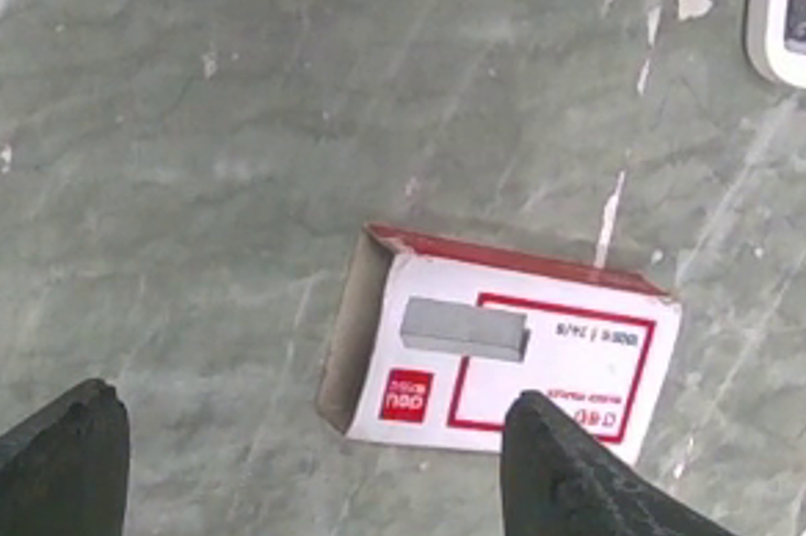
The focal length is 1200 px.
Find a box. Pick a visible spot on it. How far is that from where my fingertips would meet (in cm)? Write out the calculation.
Where the fingertips would meet: pixel (309, 407), depth ≈ 14.9 cm
Box: pixel (478, 327), depth ≈ 22.7 cm
Forward = object depth - fingertip depth = 22.7 - 14.9 = 7.8 cm
Right of the fingertips ≈ 2.9 cm
Down from the fingertips ≈ -0.6 cm
Straight-line distance = sqrt(forward^2 + right^2 + down^2) = sqrt(7.8^2 + 2.9^2 + (-0.6)^2) = 8.3 cm
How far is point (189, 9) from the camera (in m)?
0.206
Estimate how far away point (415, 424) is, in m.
0.226
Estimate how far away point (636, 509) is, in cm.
10.1
